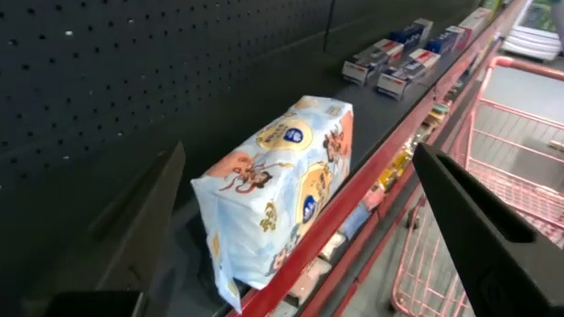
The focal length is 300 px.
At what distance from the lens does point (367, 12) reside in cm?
93.0

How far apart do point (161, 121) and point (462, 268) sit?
472 millimetres

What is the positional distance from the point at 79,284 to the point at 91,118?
1.327 feet

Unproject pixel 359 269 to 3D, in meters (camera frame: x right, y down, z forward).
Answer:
(0.347, 0.498, 1.318)

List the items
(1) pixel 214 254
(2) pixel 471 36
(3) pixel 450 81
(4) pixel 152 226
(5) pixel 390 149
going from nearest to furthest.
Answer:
(4) pixel 152 226, (1) pixel 214 254, (5) pixel 390 149, (3) pixel 450 81, (2) pixel 471 36

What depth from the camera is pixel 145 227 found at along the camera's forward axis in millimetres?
84

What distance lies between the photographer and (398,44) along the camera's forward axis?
0.786m

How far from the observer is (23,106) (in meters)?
0.330

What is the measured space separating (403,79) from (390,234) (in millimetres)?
1089

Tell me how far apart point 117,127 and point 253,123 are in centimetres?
21.1

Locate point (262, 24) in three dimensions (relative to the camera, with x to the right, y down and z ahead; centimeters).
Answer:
(-3.7, -26.1, 58.3)

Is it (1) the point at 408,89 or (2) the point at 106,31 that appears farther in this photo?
(1) the point at 408,89

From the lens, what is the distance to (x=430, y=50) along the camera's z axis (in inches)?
30.90

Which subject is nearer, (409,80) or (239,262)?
(239,262)

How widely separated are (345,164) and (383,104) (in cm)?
29.5

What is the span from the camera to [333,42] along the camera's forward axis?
32.53 inches

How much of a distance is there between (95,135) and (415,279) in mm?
1415

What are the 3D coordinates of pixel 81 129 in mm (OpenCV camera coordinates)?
(-266, -39, 392)

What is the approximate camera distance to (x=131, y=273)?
0.245 ft

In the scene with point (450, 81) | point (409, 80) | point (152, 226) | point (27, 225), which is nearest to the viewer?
point (152, 226)

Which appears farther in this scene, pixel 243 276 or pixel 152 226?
pixel 243 276

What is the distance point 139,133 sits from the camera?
45.7 centimetres

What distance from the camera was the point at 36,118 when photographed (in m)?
0.346
